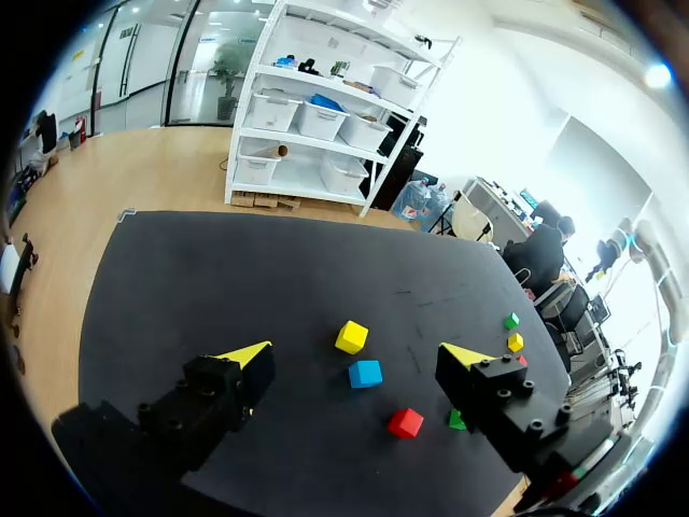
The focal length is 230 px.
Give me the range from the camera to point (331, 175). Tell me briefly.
About 1.61 meters from the camera.
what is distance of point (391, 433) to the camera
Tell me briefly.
Approximately 0.23 meters.
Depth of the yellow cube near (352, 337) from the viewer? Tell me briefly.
Around 0.28 meters.
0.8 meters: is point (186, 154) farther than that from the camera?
Yes
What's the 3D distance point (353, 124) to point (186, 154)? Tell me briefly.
About 1.63 meters, straight-line.
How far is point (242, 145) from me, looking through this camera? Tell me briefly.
I'd estimate 1.26 meters.
